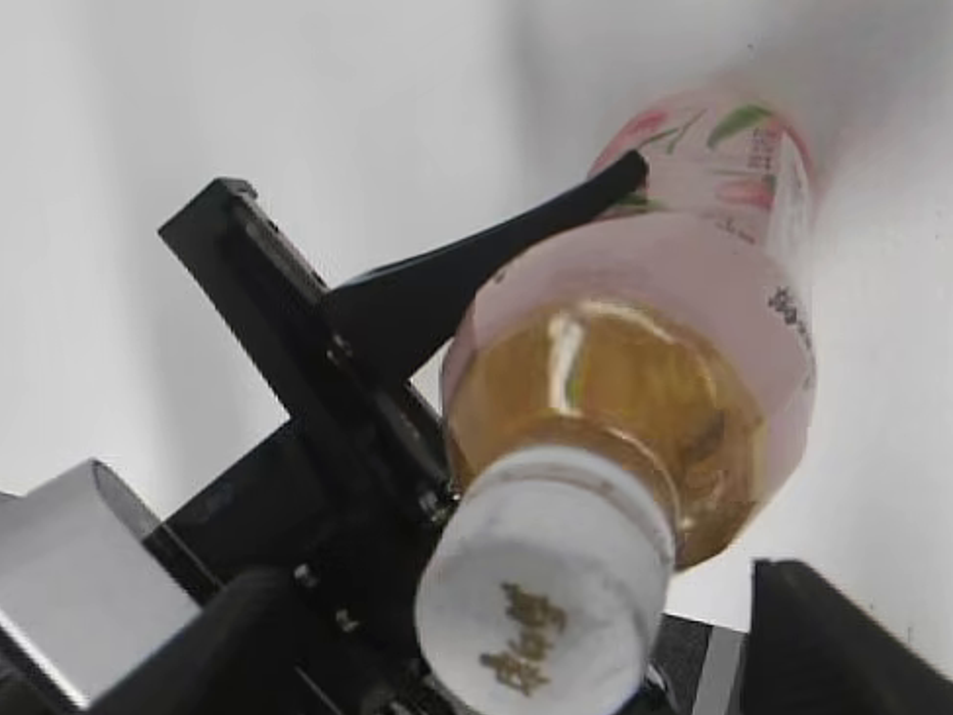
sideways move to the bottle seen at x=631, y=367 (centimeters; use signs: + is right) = 1.7
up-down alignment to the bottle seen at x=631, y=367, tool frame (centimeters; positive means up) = 2.2
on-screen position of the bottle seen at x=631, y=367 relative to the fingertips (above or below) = above
